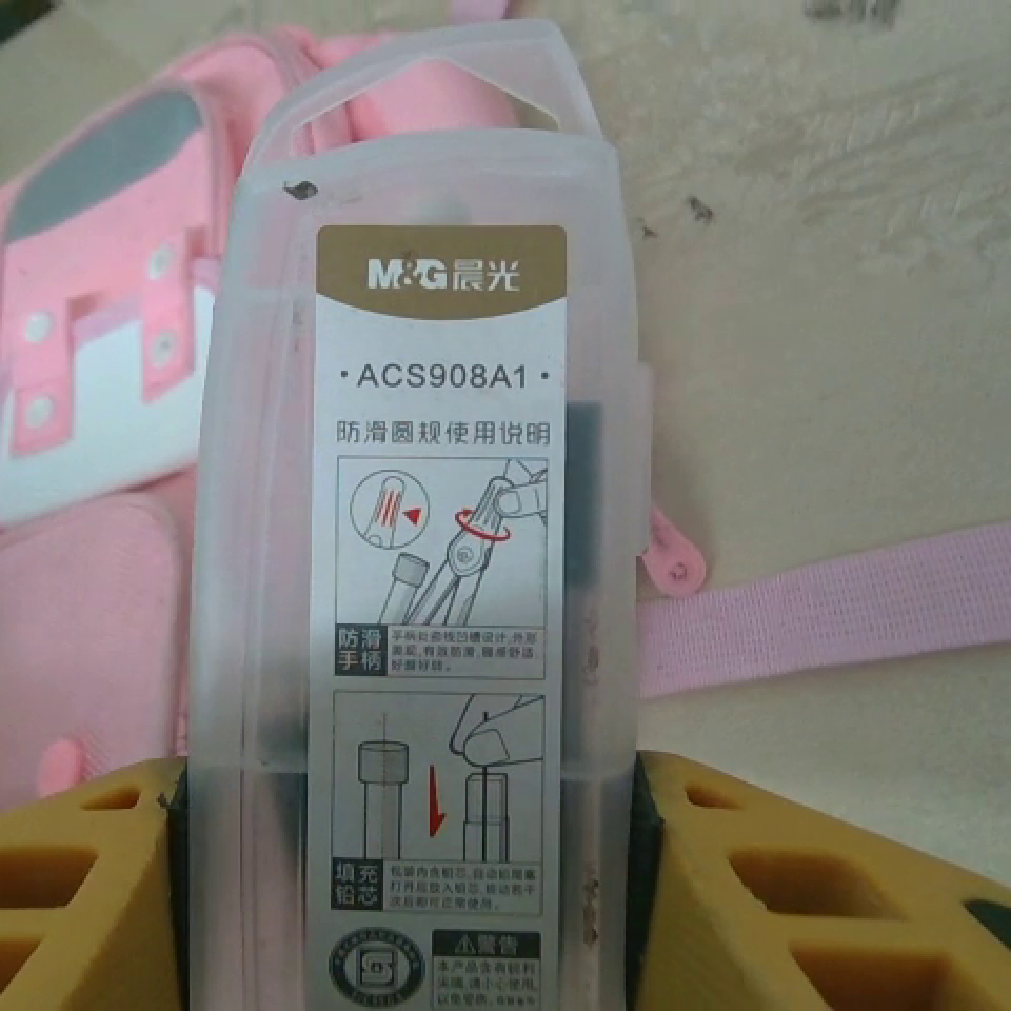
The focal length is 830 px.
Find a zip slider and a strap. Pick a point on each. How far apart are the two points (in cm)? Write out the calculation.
Zip slider: at (672, 559), depth ≈ 22.3 cm
Strap: at (1005, 580), depth ≈ 18.1 cm
Difference in the image plane ≈ 6.1 cm
Depth difference = 22.3 - 18.1 = 4.2 cm
Straight-line distance = √(difference in the image plane² + depth difference²) = √(6.1² + 4.2²) = 7.4 cm
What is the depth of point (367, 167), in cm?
9.0
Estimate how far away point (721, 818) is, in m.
0.076
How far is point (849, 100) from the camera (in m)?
0.237
